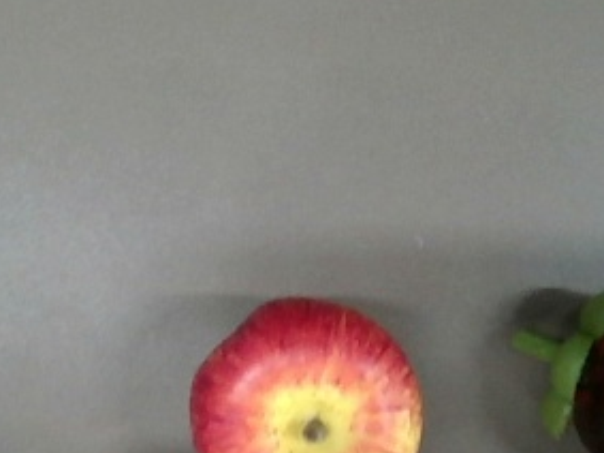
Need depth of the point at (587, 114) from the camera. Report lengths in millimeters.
315 millimeters or so.
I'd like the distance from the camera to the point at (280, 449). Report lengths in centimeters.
24.1 centimeters, roughly.
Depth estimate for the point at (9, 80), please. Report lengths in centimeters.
30.5 centimeters, roughly.
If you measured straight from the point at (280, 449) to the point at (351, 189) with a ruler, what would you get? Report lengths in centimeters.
Close to 10.7 centimeters.
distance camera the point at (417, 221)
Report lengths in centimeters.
About 31.0 centimeters from the camera.
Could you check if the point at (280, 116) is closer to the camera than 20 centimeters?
no
